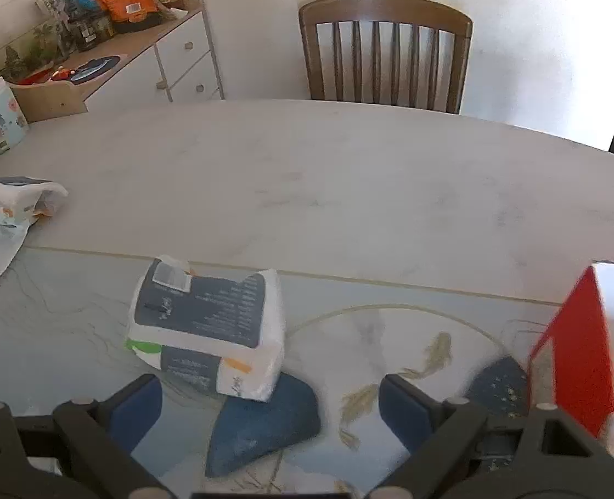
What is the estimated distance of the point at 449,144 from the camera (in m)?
0.461

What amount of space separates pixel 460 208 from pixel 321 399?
0.771 ft

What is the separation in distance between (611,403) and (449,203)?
0.274 meters

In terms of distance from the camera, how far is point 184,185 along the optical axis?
1.442ft

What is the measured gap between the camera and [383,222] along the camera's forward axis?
1.241ft

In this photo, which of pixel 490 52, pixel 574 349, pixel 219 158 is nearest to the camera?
pixel 574 349

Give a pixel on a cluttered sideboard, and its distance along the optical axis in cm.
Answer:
(106, 58), 75.0 cm

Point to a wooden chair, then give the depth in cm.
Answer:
[388,10], 92.0 cm

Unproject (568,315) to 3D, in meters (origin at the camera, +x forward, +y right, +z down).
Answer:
(0.214, 0.163, 0.036)

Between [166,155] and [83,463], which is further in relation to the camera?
[166,155]

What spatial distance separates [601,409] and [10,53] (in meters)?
1.052

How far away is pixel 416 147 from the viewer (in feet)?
1.499

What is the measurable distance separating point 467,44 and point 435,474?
3.553ft

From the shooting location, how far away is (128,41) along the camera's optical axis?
2.735 ft

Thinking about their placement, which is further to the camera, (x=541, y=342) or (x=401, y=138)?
(x=401, y=138)

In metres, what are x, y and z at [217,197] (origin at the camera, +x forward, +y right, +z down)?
(0.419, -0.092, -0.055)

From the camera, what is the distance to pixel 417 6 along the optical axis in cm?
88.9

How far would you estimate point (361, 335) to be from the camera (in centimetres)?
29.9

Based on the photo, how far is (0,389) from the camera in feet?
0.897
